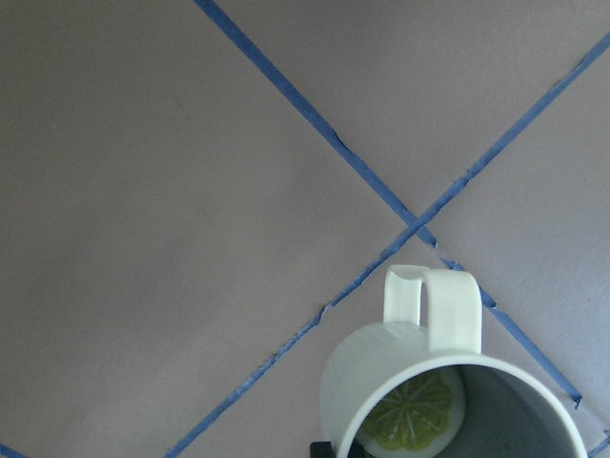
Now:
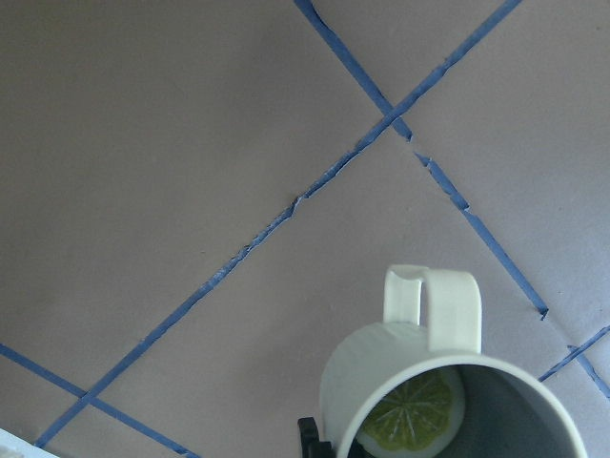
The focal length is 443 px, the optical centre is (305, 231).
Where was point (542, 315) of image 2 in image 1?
[576, 402]
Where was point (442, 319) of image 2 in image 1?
moved
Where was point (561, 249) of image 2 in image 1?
[592, 338]
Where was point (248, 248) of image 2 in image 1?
[275, 356]
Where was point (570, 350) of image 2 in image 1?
[606, 435]
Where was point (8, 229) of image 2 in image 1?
[43, 352]
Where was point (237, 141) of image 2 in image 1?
[265, 259]
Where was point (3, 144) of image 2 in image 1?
[39, 276]
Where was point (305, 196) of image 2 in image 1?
[332, 304]
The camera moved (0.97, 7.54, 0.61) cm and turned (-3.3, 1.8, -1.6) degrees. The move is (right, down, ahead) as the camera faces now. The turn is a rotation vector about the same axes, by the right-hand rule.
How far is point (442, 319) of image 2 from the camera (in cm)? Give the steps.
In image 1: it moved, so can't triangulate
Depth ≈ 16.4 cm
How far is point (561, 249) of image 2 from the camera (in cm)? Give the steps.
In image 1: (592, 338)
Lens distortion: small
Without the rotation = (592, 338) rotated by (3.3, -1.8, 1.6) degrees = (567, 317)
Shift in y = 317 − 249 = 68 px
Pixels from centre = 317 − 231 = 86 px
Depth = (focal length × move down − pixels from centre × move ahead) ÷ shift = (443 × 7.54 − 86 × 0.61) ÷ 68 = (3340.22 − 52.46) ÷ 68 = 3287.76 ÷ 68 = 48.3 cm
